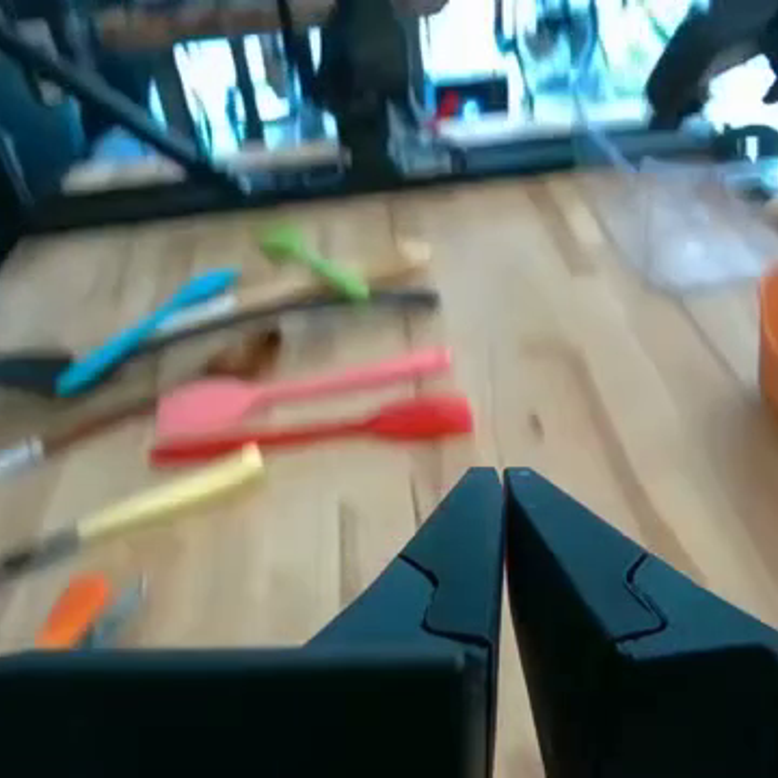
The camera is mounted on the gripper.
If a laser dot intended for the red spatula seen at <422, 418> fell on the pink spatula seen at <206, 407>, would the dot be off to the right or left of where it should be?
left

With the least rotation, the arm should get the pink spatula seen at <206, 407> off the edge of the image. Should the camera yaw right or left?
right

